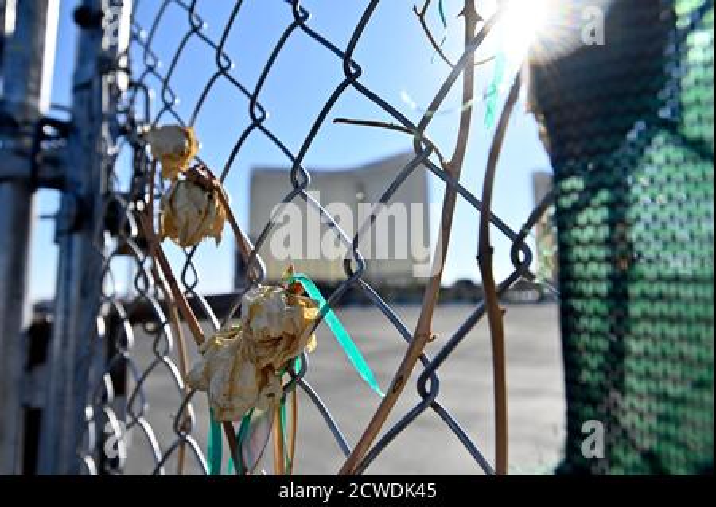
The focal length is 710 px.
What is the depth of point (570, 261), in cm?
23.9
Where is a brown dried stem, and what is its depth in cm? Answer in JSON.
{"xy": [490, 286], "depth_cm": 24.7}
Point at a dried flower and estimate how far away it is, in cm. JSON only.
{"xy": [255, 352], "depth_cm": 30.1}
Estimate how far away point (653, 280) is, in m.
0.220
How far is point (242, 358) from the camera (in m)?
0.305
